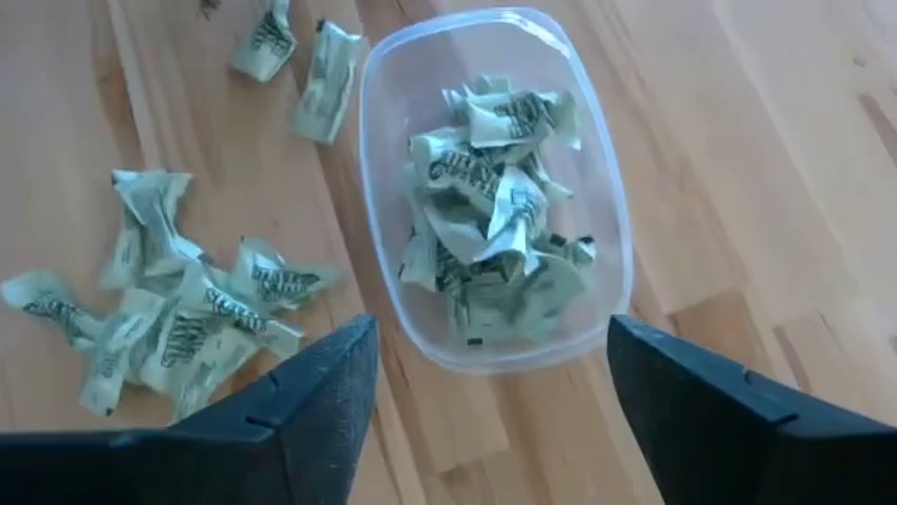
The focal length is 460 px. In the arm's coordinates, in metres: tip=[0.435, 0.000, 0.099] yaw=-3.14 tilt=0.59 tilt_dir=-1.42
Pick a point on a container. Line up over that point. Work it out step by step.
Container: at (603, 281)
Where the gripper would land: (498, 343)
Offset right in the image ≈ 0.049 m
Offset up in the image ≈ 0.029 m
Image right, in the arm's axes = (cos(yaw), sin(yaw)) = (cos(-3.14), sin(-3.14)) = (-1.000, -0.002)
Image up, in the arm's axes = (-sin(yaw), cos(yaw)) = (0.002, -1.000)
Move = offset right × image right + offset up × image up = 0.049 × (-1.000, -0.002) + 0.029 × (0.002, -1.000) = (-0.049, -0.029) m
Goal = tip + move = (0.435, 0.000) + (-0.049, -0.029) = (0.386, -0.029) m
Length of the move = √((-0.049)² + (-0.029)²) = 0.057 m
Lined up to begin with (within 0.02 m)? 0.057 ≥ 0.02, so no
